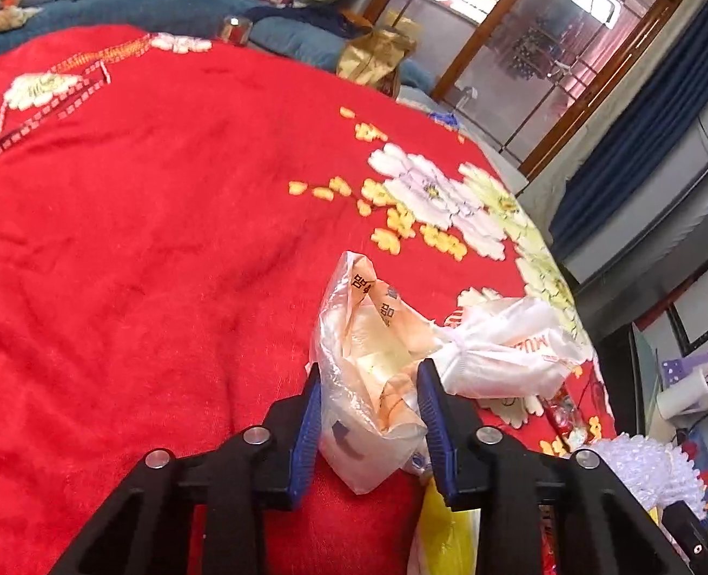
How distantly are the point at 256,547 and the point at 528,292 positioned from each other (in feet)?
0.999

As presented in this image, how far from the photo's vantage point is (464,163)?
1.451ft

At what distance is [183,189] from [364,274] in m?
0.126

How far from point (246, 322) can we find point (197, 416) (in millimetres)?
51

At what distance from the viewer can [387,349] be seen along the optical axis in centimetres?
12.6

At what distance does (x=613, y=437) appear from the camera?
233 mm

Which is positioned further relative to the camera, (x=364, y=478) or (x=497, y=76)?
(x=497, y=76)

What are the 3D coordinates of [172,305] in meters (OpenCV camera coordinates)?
(-0.081, 0.007, 0.133)

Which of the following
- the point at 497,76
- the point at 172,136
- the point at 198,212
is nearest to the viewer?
the point at 198,212

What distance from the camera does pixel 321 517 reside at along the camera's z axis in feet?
0.366

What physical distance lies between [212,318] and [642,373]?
1.185 metres

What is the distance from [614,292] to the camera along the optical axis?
1.342 metres

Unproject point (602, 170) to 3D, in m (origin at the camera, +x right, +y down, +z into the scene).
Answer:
(1.315, -0.636, 1.330)

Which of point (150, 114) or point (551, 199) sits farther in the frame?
point (551, 199)

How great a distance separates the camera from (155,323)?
0.126m

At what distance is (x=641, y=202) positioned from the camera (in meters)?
1.365

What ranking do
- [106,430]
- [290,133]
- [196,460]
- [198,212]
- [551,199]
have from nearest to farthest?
1. [196,460]
2. [106,430]
3. [198,212]
4. [290,133]
5. [551,199]

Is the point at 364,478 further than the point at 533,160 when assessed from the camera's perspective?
No

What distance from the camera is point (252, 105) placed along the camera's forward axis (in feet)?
0.905

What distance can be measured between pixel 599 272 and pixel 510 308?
1811 millimetres

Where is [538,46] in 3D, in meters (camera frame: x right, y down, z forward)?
(1.179, -1.596, 1.499)

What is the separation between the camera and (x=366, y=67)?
70.9cm

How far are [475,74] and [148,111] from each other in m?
2.301
